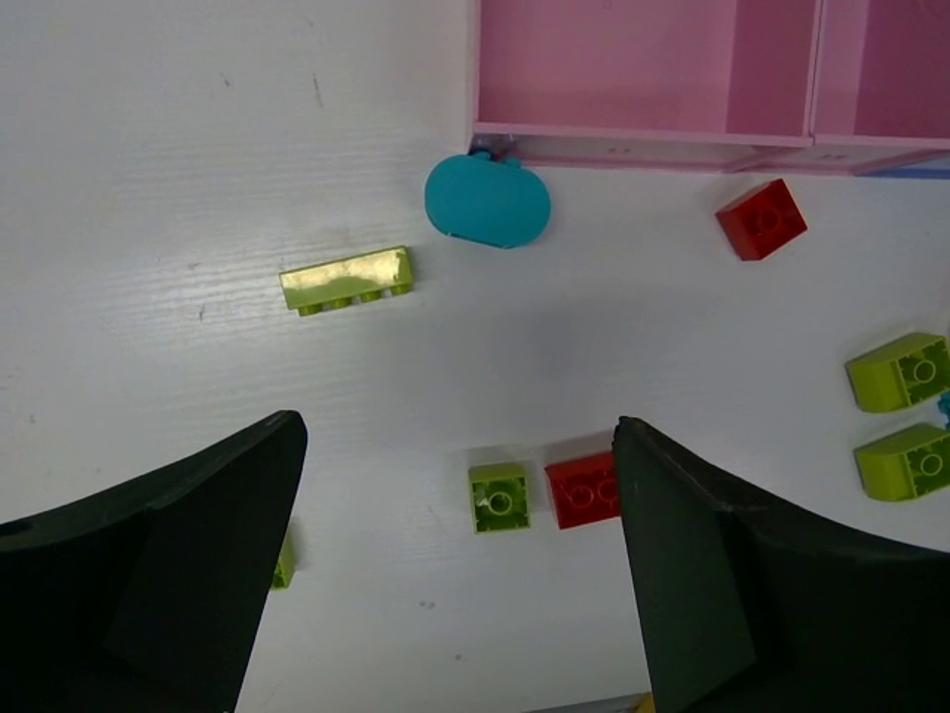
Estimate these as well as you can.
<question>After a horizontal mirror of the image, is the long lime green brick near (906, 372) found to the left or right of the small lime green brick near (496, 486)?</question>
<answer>Left.</answer>
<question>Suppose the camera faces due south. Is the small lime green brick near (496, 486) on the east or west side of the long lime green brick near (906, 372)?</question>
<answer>East.</answer>
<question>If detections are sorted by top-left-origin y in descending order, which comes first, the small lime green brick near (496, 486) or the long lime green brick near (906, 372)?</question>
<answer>The small lime green brick.</answer>
